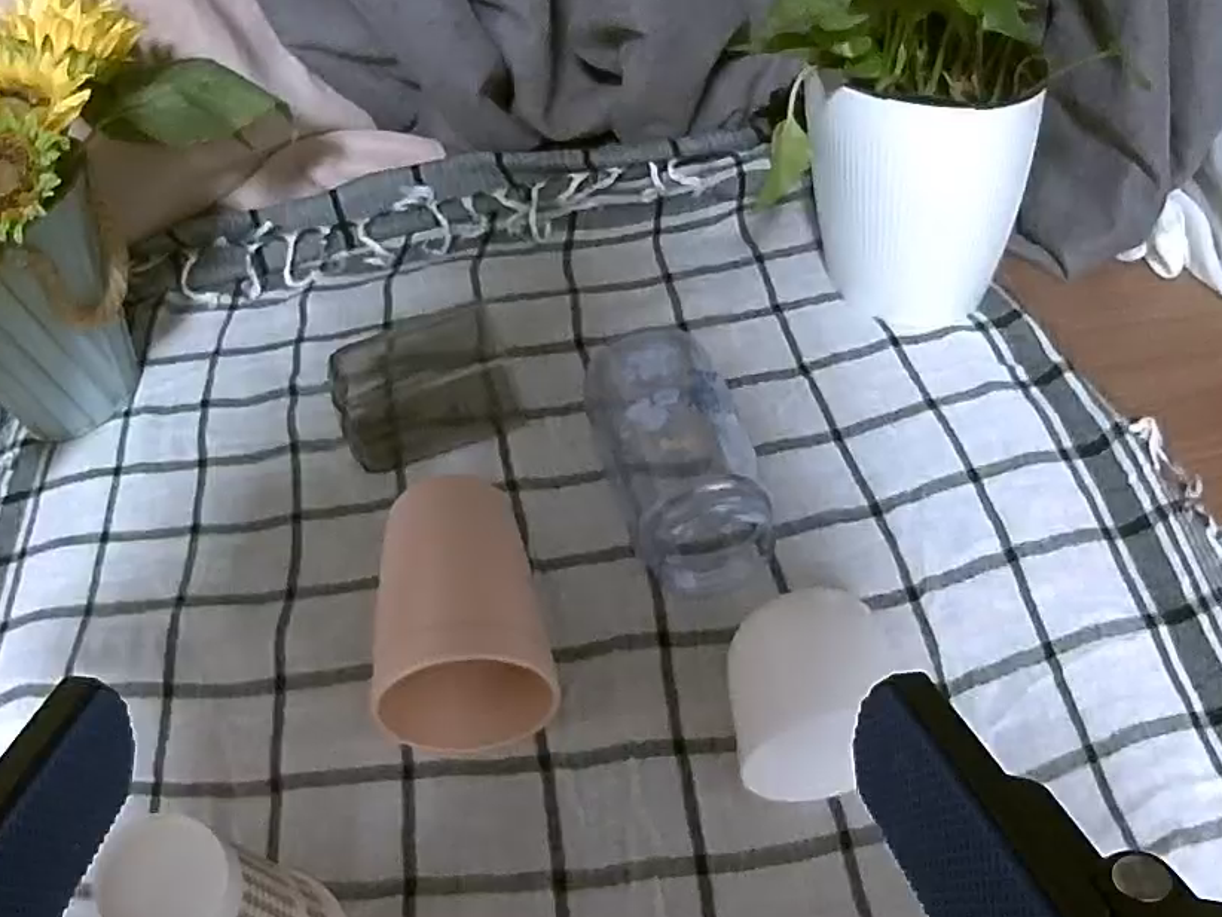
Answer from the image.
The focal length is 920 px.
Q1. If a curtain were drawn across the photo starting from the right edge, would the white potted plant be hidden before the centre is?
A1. yes

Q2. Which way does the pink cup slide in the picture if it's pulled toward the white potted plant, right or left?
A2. right

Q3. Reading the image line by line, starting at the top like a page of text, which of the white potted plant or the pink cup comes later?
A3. the pink cup

